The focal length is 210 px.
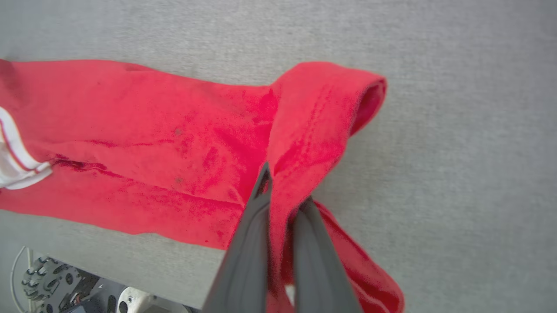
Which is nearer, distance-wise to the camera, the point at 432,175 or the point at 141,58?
the point at 432,175

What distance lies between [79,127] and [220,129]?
5.68 inches

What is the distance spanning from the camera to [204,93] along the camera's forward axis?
0.164 meters

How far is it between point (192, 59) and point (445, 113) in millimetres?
195

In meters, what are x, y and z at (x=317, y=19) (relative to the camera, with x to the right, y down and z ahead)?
(0.031, -0.102, 0.159)

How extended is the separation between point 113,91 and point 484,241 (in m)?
0.304

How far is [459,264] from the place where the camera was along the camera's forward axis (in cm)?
13.5

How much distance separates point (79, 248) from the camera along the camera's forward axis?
21.3 centimetres

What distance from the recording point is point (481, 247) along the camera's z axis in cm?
13.2

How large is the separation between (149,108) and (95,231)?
0.452 feet

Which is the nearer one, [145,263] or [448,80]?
[448,80]

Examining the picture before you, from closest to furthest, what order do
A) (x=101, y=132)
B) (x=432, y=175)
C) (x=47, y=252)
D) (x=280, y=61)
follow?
(x=432, y=175) < (x=280, y=61) < (x=101, y=132) < (x=47, y=252)

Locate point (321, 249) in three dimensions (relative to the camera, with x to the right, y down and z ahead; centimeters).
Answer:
(1.3, 2.8, 6.1)

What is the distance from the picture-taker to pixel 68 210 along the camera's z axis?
0.196m

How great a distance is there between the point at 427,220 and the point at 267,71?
15.5cm

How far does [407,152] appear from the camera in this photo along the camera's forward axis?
14.3 centimetres

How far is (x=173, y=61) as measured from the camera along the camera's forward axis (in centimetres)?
18.1

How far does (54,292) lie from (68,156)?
50.3cm

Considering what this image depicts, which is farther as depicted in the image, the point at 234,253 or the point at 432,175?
the point at 432,175

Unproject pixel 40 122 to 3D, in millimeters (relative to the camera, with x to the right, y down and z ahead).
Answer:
(-235, -31, 201)

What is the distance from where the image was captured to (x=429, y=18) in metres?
0.145

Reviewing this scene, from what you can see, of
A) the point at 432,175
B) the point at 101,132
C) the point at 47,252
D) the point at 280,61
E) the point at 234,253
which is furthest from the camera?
the point at 47,252

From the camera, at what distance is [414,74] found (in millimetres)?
144
